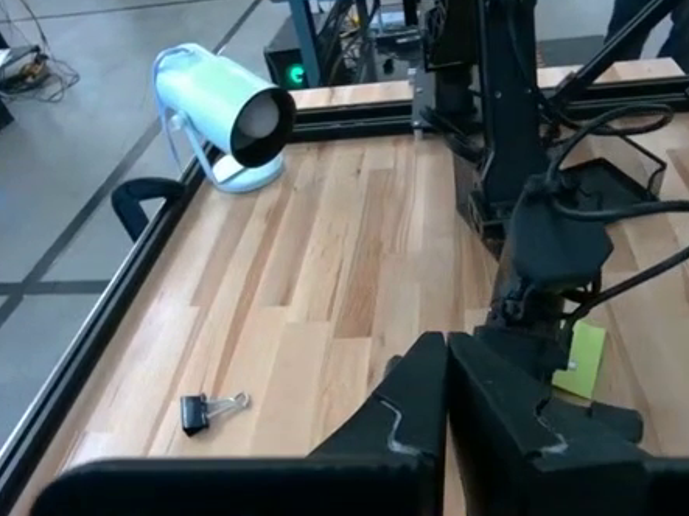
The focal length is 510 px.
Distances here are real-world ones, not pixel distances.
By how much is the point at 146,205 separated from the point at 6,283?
5.889 feet

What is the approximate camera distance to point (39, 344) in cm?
185.2

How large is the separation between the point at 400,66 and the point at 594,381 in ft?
8.35

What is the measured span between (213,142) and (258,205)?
0.10m

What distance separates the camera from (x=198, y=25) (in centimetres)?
410.2

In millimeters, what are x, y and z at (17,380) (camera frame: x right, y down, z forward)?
(-1045, 396, 1748)

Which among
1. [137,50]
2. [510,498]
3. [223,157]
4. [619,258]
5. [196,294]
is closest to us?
[510,498]

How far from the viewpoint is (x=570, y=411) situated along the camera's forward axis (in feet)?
0.21

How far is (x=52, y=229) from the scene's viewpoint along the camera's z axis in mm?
2386

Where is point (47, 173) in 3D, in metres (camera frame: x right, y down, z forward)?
(-1.517, -0.435, 2.802)

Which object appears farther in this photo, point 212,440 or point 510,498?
point 212,440

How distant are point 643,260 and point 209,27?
13.688 feet

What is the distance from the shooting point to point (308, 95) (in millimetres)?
884

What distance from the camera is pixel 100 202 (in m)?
2.47

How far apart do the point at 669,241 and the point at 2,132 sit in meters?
3.73

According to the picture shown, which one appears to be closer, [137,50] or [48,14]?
[137,50]

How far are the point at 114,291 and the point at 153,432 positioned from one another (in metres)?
0.19

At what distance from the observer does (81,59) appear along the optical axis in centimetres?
401.5

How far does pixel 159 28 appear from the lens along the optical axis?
420.2 cm

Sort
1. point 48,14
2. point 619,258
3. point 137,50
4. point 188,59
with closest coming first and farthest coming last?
point 619,258 < point 188,59 < point 137,50 < point 48,14

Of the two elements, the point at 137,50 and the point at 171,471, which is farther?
the point at 137,50

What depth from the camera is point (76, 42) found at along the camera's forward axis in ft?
14.15

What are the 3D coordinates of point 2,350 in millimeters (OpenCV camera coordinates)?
(-1167, 321, 1873)
